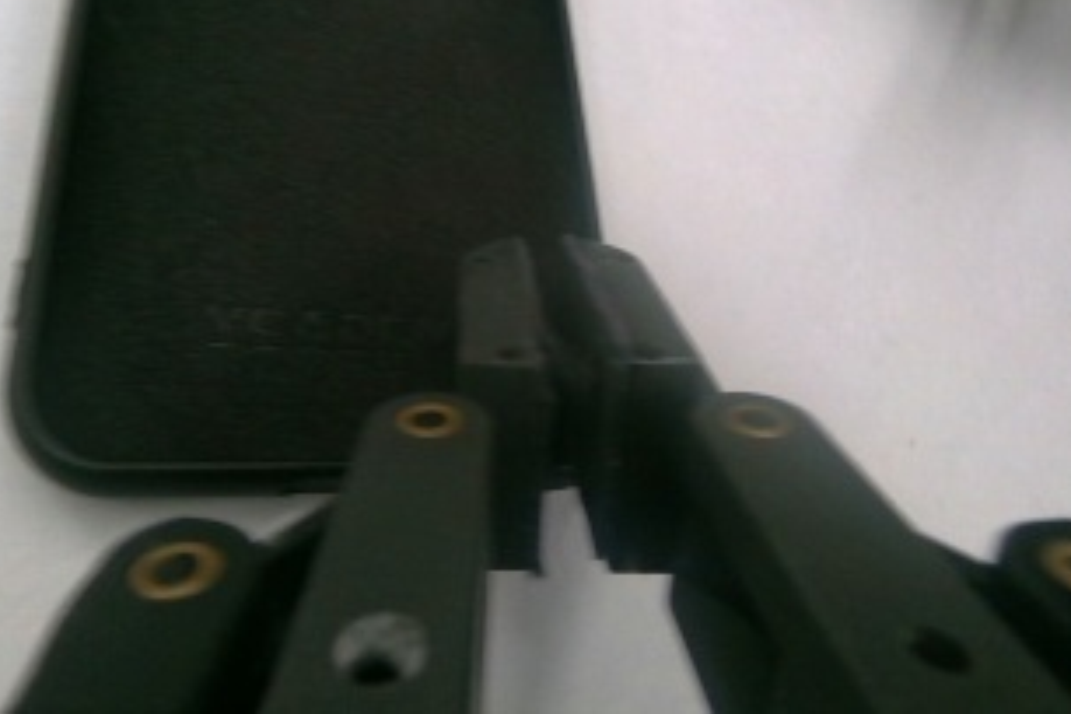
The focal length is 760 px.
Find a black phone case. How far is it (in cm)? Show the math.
Location: (320, 127)
Endpoints: (47, 183), (589, 183)
Span in the image = 589 - 47 = 542 px
True span: about 8.3 cm
Distance = focal length * true span / span in the image = 760 * 8.3 / 542 = 11.6 cm
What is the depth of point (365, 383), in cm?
10.5
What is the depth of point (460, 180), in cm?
12.3
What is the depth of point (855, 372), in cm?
14.0
